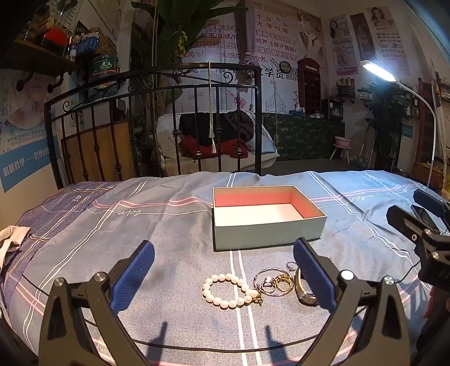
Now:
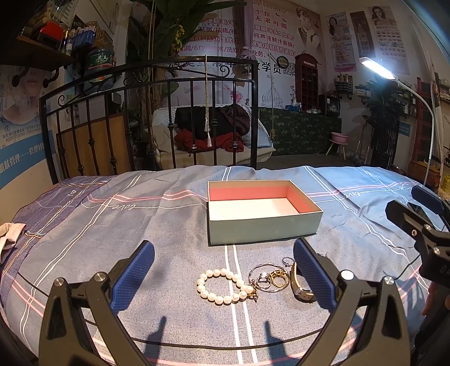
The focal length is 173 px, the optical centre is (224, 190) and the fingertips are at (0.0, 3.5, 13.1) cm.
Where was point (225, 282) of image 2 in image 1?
[231, 287]
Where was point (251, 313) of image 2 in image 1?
[256, 317]
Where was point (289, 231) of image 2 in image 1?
[293, 236]
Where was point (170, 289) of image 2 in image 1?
[176, 294]
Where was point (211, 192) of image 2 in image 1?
[217, 198]
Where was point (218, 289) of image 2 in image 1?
[223, 293]
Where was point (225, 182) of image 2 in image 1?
[230, 189]
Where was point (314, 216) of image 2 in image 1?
[318, 220]
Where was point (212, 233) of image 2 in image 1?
[217, 239]
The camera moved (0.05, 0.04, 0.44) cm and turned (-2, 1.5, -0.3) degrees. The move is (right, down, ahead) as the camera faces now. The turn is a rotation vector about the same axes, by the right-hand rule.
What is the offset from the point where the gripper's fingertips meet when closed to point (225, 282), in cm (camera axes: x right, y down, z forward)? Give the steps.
Same point in image 1: (231, 287)
Lens distortion: too large to triangulate
Depth by eye ~ 19.5 cm
Right of the camera ~ 0.2 cm
Down from the camera ~ 11.5 cm
Offset = (right, down, depth) - fingertips = (0.2, 11.5, 19.5) - (0.0, 3.5, 13.1) = (0.2, 8.0, 6.4) cm
Between the fingers? no
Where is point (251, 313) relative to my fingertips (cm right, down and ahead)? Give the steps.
Same point in image 1: (256, 317)
Lens distortion: too large to triangulate
Depth by eye ~ 15.3 cm
Right of the camera ~ 3.0 cm
Down from the camera ~ 13.4 cm
Offset = (right, down, depth) - fingertips = (3.0, 13.4, 15.3) - (0.0, 3.5, 13.1) = (3.0, 9.9, 2.2) cm
Between the fingers? no
